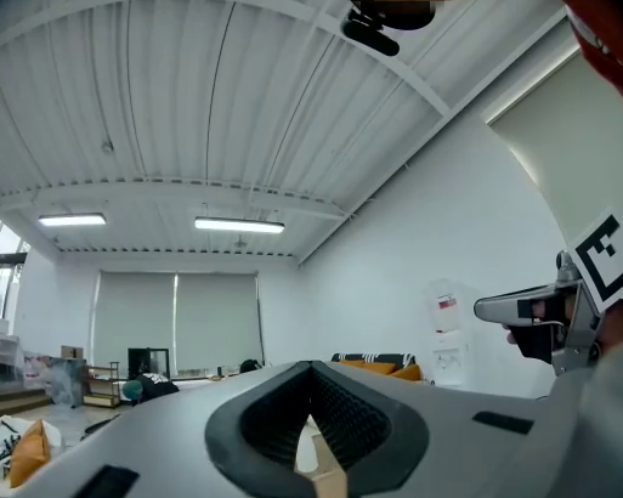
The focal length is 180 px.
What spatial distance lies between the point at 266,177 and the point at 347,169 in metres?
1.031

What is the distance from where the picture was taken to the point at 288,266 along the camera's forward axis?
431.2 centimetres

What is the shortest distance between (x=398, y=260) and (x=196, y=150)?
101.63 inches

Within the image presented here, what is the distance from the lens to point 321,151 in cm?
199.3

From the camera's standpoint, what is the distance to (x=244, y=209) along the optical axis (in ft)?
7.593

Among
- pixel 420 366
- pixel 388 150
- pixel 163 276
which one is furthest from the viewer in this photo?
pixel 163 276

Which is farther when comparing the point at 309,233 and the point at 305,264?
the point at 305,264

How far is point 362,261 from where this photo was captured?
2.667 meters

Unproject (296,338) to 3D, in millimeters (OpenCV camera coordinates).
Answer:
(-309, 1920, 3652)

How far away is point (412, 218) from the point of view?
1.988m

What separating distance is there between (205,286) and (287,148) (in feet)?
10.322

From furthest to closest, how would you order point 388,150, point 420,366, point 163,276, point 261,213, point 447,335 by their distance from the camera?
point 163,276, point 261,213, point 388,150, point 420,366, point 447,335

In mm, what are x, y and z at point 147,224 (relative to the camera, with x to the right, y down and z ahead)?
(-2639, -471, 2380)

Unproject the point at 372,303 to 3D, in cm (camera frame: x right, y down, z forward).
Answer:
(84.6, 73.8, 240.2)

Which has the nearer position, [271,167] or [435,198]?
[435,198]

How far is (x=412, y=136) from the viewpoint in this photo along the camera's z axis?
5.805ft

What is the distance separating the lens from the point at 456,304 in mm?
1305

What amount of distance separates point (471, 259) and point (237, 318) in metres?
3.935

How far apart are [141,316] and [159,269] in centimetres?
103.2

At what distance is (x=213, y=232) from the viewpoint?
3.025 meters

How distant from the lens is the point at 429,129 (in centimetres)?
157.9

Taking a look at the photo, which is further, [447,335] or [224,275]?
[224,275]

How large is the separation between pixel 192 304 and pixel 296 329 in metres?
2.276
